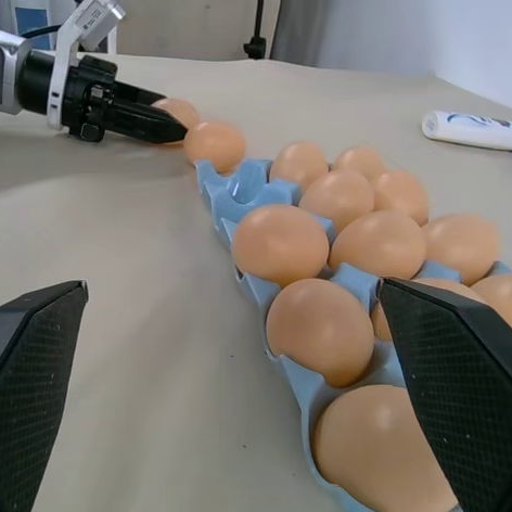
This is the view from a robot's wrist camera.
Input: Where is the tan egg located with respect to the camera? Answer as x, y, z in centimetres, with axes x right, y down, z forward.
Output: (4.0, 2.6, 16.5)
